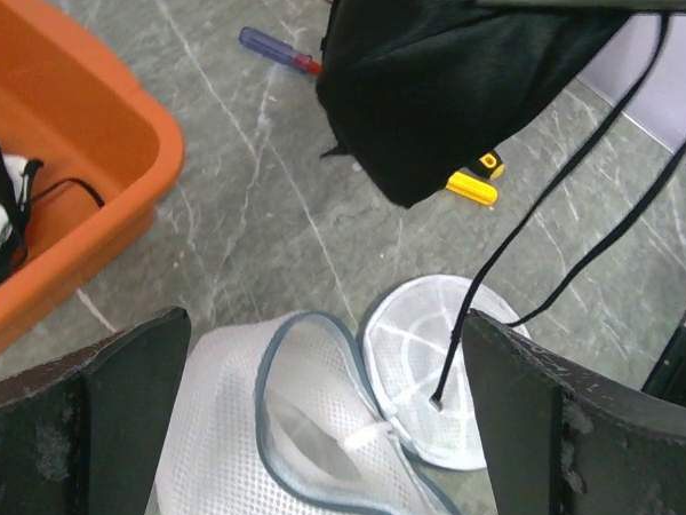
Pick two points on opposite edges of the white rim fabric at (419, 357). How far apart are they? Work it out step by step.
Physical span ≈ 14.9 cm
Edges: (412, 280), (429, 462)
Apparent span = √((429 - 412)² + (462 - 280)²) = 183 px
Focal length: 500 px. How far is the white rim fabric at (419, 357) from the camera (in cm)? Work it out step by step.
Depth = focal length · physical span / apparent span = 500 · 14.9 / 183 = 40.7 cm
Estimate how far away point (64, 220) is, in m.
0.397
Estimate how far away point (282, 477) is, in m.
0.249
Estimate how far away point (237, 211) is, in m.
0.443
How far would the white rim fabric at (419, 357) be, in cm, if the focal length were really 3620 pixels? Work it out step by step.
Depth = focal length · physical span / apparent span = 3620 · 14.9 / 183 = 294.7 cm
